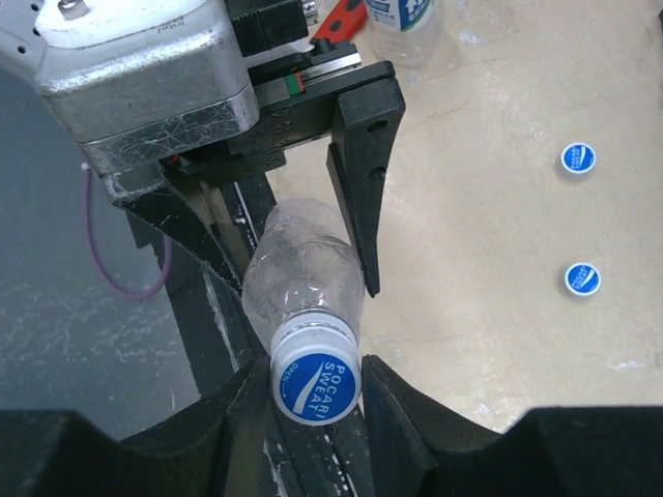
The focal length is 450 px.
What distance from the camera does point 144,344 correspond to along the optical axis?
18.95 inches

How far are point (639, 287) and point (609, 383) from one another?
3.47 inches

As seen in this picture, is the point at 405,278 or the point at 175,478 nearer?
the point at 175,478

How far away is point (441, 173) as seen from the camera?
44.7 cm

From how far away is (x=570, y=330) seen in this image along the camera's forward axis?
401 millimetres

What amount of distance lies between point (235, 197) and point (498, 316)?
29.5cm

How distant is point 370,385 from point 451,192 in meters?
0.343

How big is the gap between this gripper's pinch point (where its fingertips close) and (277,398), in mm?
16

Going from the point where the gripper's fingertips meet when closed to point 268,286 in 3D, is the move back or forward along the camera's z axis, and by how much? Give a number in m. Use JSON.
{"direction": "forward", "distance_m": 0.044}

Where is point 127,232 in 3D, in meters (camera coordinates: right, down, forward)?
(-0.232, -0.018, 0.506)

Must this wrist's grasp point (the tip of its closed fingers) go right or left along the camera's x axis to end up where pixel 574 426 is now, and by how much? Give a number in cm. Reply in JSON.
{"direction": "right", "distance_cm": 2.5}

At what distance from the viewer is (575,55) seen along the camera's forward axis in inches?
17.22

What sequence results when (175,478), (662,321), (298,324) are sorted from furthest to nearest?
1. (662,321)
2. (298,324)
3. (175,478)

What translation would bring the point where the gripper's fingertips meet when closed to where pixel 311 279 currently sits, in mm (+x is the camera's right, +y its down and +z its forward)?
(-3, -25, 39)

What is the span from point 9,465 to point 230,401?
6.7 centimetres

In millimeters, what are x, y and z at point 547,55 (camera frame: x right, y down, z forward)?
(211, -189, 443)

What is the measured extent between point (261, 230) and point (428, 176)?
0.594 feet

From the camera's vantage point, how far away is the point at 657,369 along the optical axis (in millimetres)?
383

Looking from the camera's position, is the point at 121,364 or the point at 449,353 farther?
the point at 121,364

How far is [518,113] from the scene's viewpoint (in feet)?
1.445

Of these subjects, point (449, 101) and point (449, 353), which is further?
point (449, 101)

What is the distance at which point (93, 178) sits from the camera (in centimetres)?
52.7

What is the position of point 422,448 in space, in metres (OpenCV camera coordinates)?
(0.014, 0.032, 0.071)

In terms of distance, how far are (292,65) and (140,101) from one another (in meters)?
0.070

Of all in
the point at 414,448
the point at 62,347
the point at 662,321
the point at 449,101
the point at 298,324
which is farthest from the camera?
the point at 62,347

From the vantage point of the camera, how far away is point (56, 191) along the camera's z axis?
53.7 centimetres

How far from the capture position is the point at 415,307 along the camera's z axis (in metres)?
0.433
